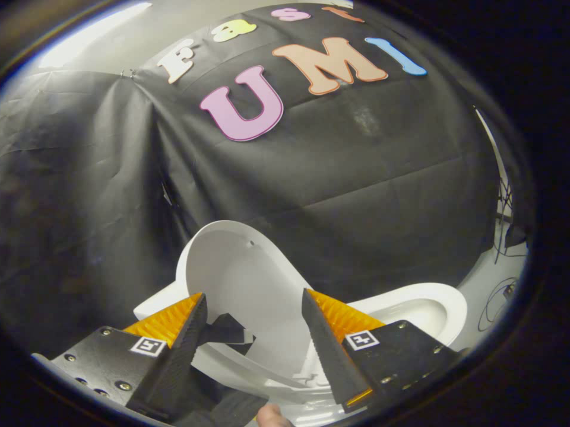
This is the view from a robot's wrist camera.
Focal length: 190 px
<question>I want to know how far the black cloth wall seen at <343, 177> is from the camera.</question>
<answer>60.5 cm.</answer>
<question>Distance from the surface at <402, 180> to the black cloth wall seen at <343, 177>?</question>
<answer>20.9 cm.</answer>
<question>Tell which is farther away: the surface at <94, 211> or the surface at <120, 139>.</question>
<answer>The surface at <120, 139>.</answer>
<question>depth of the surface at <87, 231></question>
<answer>40.8 cm.</answer>
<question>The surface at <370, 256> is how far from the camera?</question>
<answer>63.6 cm.</answer>
